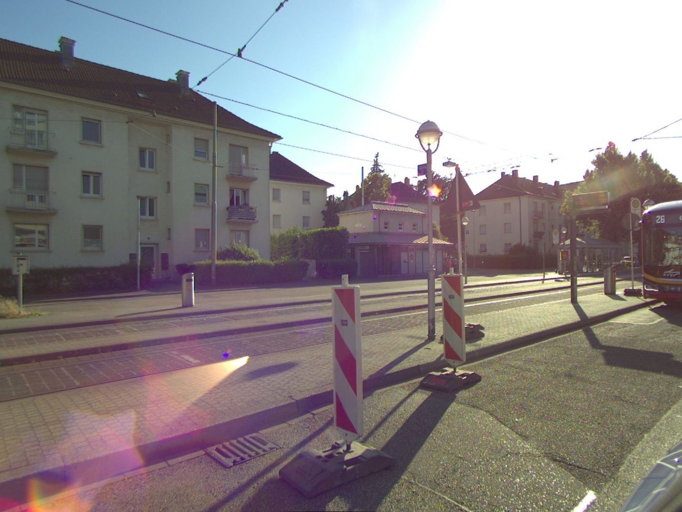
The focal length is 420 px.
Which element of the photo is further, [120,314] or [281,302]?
[281,302]

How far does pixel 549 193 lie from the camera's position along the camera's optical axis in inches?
2556

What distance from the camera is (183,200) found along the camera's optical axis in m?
26.8

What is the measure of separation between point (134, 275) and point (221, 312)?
1090 cm

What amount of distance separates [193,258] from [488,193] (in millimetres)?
51566

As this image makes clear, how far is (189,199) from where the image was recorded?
27.0m

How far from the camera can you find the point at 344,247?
104 ft

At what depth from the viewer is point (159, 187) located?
2633 cm

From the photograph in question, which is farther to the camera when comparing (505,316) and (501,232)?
(501,232)

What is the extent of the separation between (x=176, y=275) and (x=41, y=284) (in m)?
8.57

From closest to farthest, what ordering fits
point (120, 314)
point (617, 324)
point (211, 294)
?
point (617, 324), point (120, 314), point (211, 294)

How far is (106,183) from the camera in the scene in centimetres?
2376

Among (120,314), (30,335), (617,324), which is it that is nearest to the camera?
(30,335)

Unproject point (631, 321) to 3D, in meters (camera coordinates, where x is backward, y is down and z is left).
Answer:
(-10.02, 1.47, -6.74)

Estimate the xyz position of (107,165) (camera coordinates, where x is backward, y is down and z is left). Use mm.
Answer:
(-23784, -4959, 13373)

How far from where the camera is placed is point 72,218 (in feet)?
74.2

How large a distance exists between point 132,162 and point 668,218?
26.0 metres

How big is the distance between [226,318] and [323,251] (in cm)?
2065

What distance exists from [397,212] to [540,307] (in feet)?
86.4

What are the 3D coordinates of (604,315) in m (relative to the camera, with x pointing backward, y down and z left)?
(-10.54, 1.41, -6.44)

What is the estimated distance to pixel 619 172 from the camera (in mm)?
49367

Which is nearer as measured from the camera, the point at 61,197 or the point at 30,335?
the point at 30,335

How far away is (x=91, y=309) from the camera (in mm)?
13448
